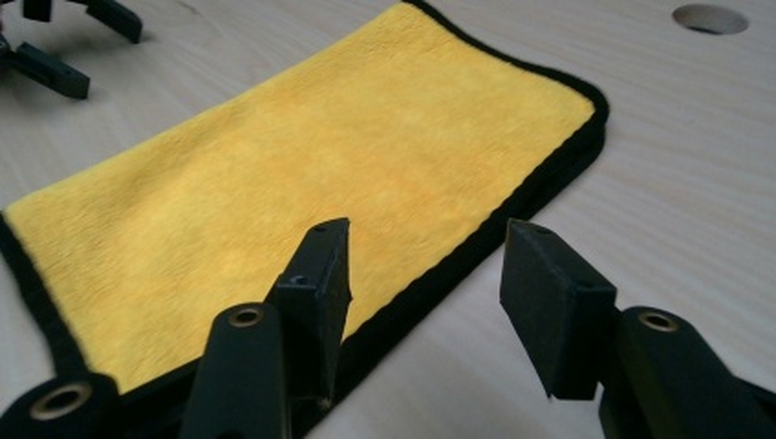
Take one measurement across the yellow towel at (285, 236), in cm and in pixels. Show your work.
Real size ≈ 31.0 cm
Opposite edges: (60, 353), (583, 82)
Apparent size = √((583 - 60)² + (353 - 82)²) = 589 px
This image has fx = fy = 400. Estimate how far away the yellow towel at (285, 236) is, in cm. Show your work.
Depth = focal length × real size / apparent size = 400 × 31.0 / 589 = 21.1 cm
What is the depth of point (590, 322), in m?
0.069
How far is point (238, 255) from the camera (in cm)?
18.9
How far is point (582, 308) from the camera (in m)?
0.069
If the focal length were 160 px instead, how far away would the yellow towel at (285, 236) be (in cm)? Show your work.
Depth = focal length × real size / apparent size = 160 × 31.0 / 589 = 8.4 cm
